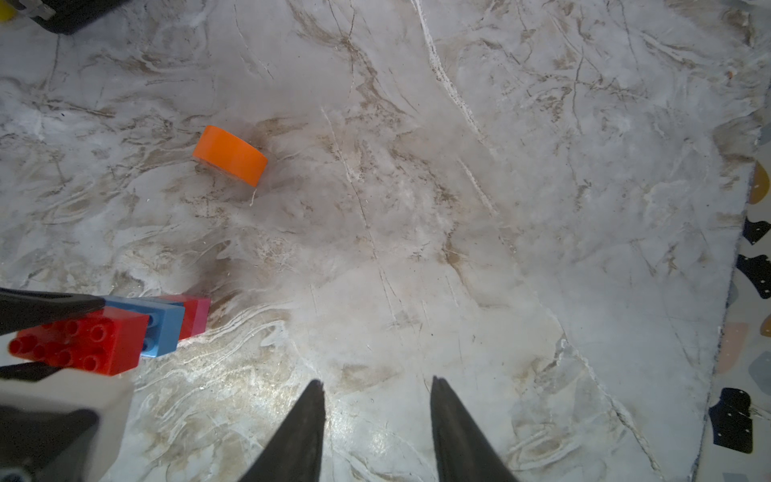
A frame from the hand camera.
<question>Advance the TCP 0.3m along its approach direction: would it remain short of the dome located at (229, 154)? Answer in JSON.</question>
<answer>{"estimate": false}</answer>
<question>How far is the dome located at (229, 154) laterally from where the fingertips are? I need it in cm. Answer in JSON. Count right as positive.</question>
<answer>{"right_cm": -14.4}</answer>
